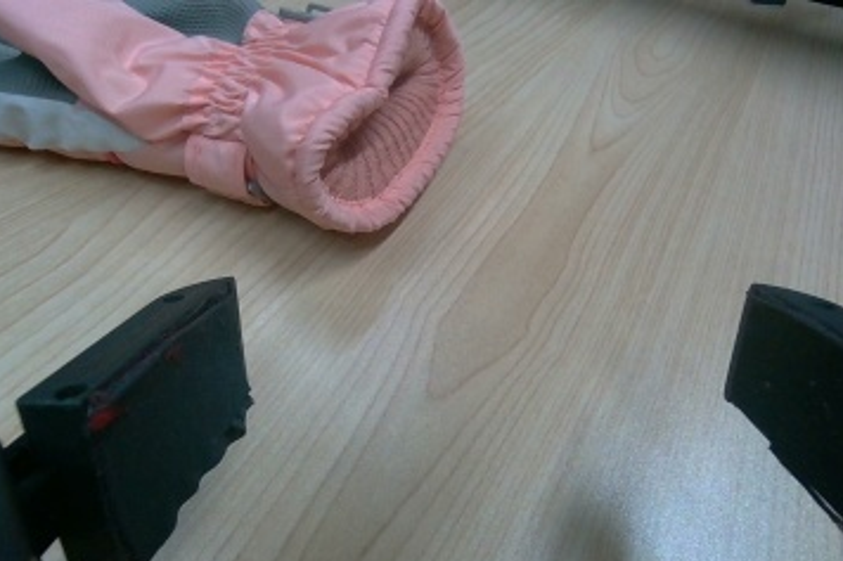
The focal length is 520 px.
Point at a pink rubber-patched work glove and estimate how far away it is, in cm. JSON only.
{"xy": [299, 117], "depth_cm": 13.5}
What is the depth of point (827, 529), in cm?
11.4
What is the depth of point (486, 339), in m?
0.143
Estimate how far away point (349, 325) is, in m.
0.144
